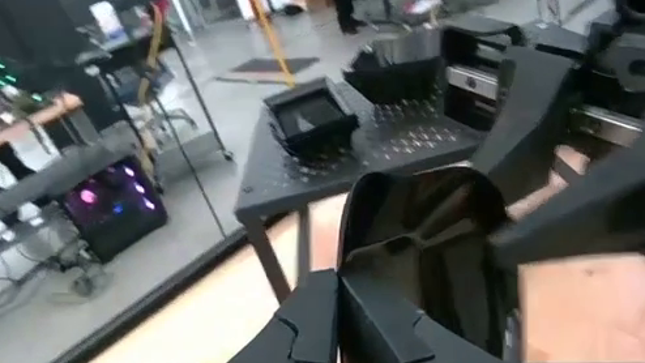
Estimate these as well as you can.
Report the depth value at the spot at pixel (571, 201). about 0.14 meters
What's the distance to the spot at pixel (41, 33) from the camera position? about 2.51 meters
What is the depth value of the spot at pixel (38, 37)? about 2.52 meters
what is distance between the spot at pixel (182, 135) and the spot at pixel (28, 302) about 1.74 meters
